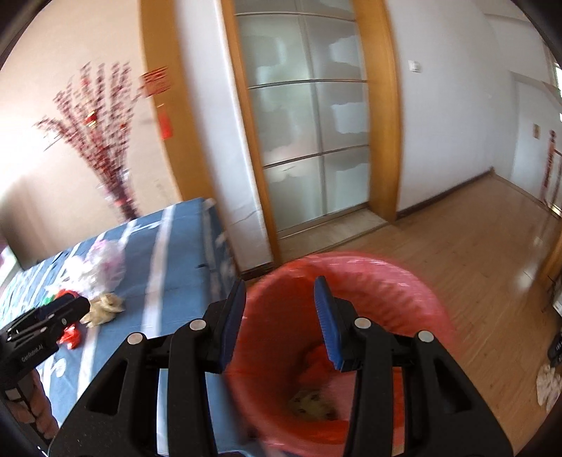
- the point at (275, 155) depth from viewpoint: 1299 millimetres
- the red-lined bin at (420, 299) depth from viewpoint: 239 millimetres
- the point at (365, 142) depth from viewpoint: 1447 millimetres
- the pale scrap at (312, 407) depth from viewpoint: 290 millimetres
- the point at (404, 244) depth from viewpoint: 1337 millimetres
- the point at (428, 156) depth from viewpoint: 1371 millimetres
